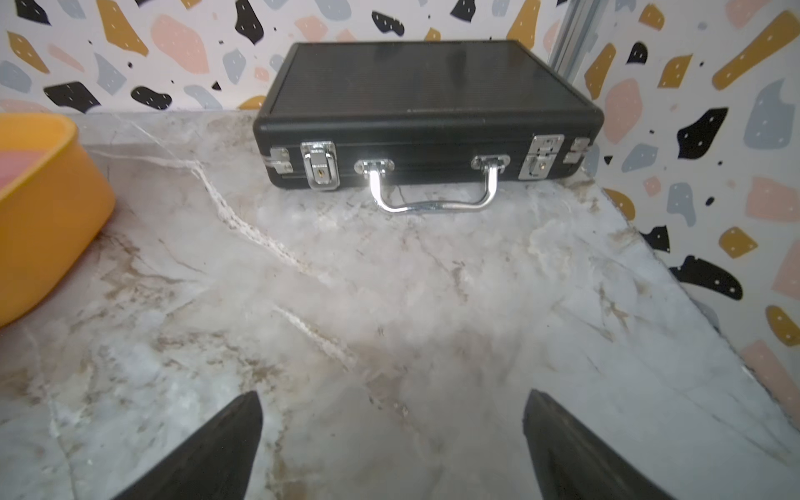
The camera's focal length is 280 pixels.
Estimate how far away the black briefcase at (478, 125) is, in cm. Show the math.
Physical span ≈ 29.1 cm
Opposite edges: (253, 129), (601, 124)
Span in pixels = √((601 - 253)² + (129 - 124)²) = 348 px
Depth = focal length · physical span / span in pixels = 280 · 29.1 / 348 = 23.4 cm
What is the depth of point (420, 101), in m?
0.245
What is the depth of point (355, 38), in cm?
36.3
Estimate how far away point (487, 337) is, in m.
0.183
